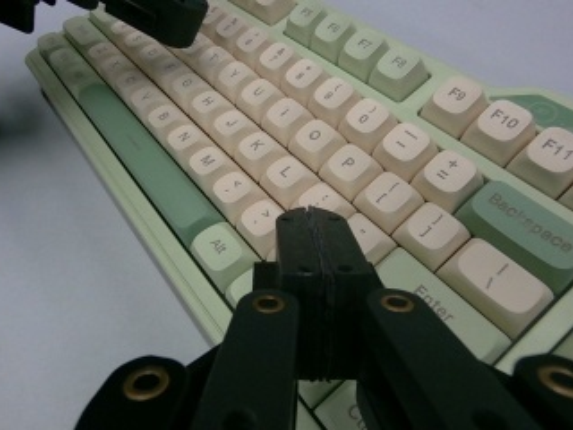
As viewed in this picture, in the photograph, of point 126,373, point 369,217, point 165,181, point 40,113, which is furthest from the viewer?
point 40,113

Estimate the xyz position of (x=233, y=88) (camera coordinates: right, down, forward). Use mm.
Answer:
(-24, -58, 178)

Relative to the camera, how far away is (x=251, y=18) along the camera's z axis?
0.207 metres

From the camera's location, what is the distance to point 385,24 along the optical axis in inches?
9.15

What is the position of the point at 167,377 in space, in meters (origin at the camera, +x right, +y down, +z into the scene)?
(-0.017, 0.024, 0.056)

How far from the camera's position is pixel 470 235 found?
0.415ft

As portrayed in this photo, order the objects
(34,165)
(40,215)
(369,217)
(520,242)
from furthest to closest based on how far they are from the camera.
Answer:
(34,165) → (40,215) → (369,217) → (520,242)

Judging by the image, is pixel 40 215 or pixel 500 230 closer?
pixel 500 230

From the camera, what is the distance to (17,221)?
196mm

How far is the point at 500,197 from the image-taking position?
12.4cm

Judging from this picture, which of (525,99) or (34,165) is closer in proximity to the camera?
(525,99)

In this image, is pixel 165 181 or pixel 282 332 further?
pixel 165 181

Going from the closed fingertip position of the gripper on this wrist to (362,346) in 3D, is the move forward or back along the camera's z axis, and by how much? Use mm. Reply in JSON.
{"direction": "back", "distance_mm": 42}

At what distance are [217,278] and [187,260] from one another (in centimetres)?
1.7

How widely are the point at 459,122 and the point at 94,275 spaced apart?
163 millimetres

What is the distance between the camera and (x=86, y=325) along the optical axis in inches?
6.28

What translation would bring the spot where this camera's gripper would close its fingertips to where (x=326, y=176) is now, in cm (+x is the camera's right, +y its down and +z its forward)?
(1.0, -2.1, 3.4)

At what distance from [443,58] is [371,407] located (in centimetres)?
19.8

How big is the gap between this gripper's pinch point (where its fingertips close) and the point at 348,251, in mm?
32

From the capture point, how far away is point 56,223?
19.1 cm

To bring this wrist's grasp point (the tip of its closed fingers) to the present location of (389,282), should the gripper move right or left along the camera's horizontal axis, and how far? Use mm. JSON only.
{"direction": "right", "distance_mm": 26}

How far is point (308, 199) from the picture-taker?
0.457 feet

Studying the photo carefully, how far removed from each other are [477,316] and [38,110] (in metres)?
0.268

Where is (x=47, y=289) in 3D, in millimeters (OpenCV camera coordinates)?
(-108, 34, 171)

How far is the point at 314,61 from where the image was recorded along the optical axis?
17.9 cm

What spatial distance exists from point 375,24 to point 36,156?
8.43 inches

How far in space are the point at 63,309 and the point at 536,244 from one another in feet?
0.589
